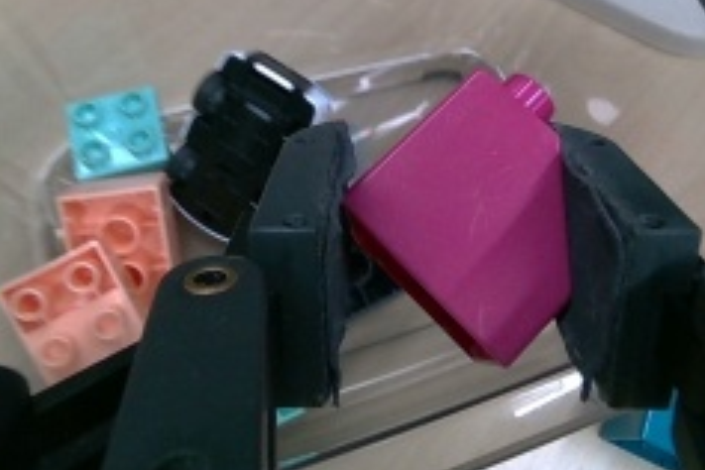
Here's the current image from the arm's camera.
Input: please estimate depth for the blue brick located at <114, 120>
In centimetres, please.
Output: The camera is 23.2 cm from the blue brick located at <114, 120>.
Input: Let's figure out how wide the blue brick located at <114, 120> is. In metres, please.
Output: About 0.033 m across.
